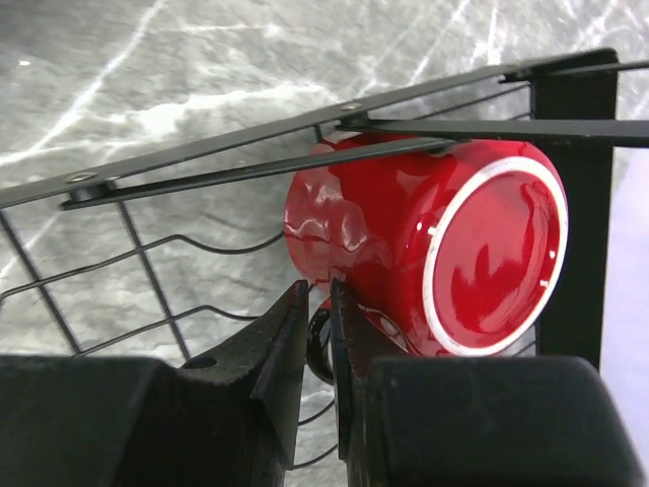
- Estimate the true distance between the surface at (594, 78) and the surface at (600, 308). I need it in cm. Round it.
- Roughly 15 cm
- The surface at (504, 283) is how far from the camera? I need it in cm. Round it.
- Roughly 14 cm
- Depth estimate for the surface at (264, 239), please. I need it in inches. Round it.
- Roughly 8 in
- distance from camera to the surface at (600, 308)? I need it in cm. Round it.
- Roughly 26 cm
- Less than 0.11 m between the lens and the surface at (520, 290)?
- No
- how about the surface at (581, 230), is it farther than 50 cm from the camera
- No
